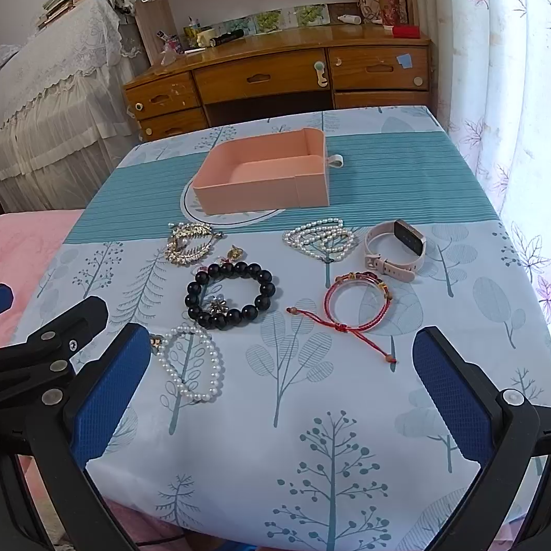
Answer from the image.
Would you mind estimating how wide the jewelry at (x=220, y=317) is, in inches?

3.6

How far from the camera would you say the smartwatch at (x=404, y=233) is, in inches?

12.4

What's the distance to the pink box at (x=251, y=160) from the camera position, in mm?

503

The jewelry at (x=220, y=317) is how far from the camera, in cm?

29.3

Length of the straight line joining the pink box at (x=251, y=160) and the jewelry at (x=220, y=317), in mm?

293

